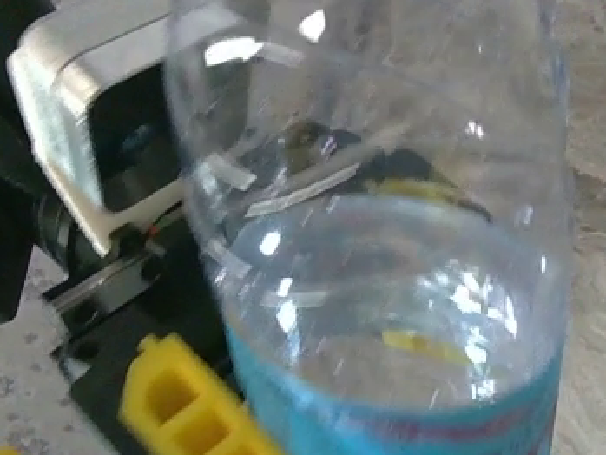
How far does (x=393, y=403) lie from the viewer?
4.52 inches

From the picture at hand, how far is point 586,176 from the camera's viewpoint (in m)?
0.492

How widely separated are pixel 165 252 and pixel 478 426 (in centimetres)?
9.2

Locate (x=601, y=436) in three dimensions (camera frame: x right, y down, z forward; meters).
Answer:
(0.184, 0.129, 0.406)

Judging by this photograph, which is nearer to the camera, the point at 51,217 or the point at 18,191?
the point at 51,217

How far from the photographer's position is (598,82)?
20.36 inches

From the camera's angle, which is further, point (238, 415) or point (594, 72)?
point (594, 72)

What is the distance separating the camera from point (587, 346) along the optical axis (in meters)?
0.437

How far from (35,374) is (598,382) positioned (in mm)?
605

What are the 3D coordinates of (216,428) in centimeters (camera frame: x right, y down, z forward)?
(-1.8, 4.3, 14.7)

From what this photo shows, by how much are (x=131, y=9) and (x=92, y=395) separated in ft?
0.266

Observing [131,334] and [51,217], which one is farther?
[51,217]

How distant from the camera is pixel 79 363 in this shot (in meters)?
0.159

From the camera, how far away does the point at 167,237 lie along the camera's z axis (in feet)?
0.580

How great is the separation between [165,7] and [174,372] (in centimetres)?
7.8

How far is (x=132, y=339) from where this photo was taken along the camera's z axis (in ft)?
0.518

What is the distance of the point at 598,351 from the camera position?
430 millimetres

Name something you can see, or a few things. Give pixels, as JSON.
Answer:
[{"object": "bottle", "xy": [382, 233]}]
